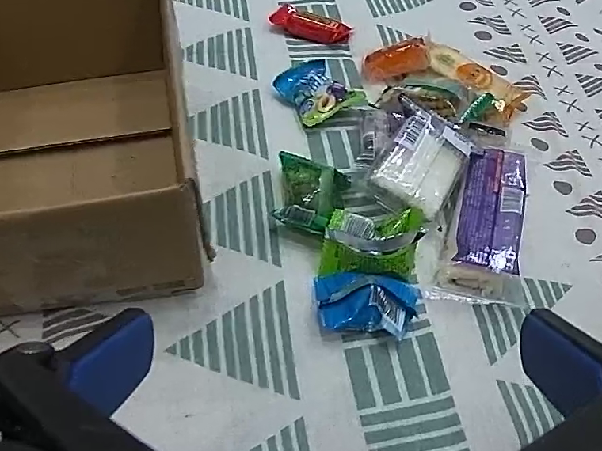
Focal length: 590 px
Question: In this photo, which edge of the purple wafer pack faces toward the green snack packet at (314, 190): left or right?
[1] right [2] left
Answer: [2] left

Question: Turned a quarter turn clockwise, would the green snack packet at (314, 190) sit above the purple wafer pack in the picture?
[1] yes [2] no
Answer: [1] yes

